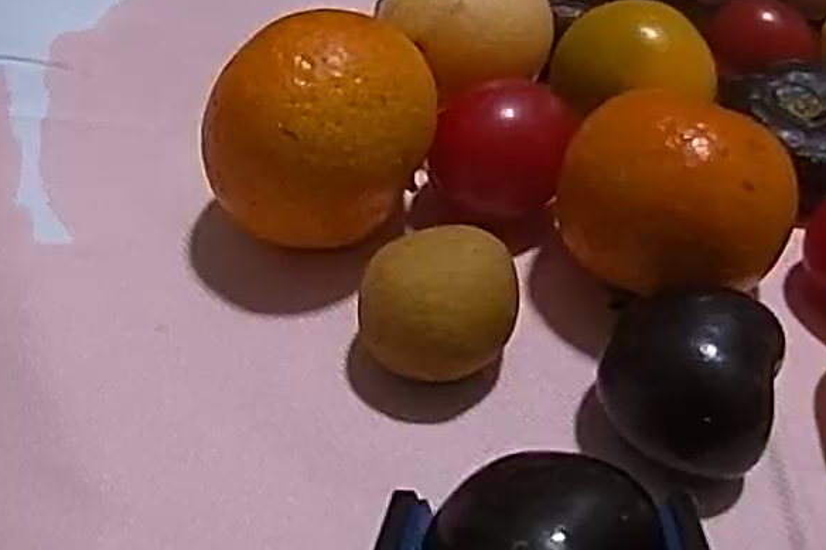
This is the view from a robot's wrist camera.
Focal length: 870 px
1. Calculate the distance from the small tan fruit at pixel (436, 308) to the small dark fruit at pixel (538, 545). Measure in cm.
4.8 centimetres
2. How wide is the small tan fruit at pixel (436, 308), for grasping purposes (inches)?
1.0 inches
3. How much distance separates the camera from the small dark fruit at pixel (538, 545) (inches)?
4.1 inches
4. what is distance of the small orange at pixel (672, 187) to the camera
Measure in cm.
14.7 centimetres
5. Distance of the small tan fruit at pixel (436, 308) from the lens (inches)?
5.5 inches
